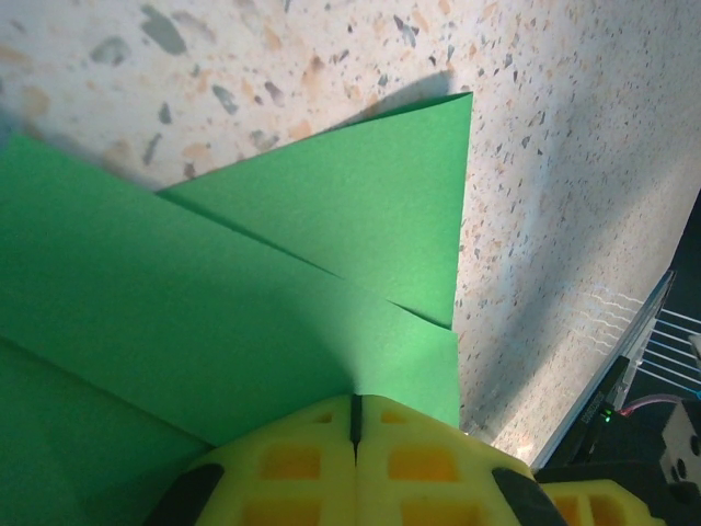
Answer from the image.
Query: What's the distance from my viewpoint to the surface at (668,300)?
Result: 0.599 metres or so.
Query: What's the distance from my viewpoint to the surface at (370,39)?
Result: 0.065 metres or so.
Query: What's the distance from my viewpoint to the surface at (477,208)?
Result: 0.107 metres or so.
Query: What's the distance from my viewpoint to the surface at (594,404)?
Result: 0.389 metres or so.
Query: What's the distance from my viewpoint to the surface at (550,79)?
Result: 0.113 metres or so.
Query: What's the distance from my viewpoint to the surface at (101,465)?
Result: 0.057 metres or so.
